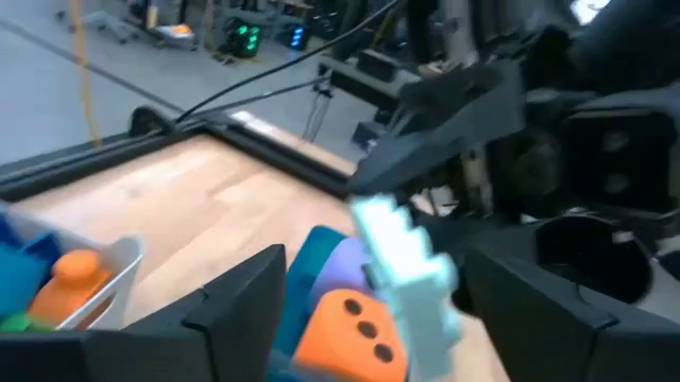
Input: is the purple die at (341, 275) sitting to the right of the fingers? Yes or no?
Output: No
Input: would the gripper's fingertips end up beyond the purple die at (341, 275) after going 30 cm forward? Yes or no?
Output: Yes
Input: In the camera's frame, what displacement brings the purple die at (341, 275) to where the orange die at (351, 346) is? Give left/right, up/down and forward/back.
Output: Right by 0.7 cm, down by 3.6 cm, back by 6.7 cm
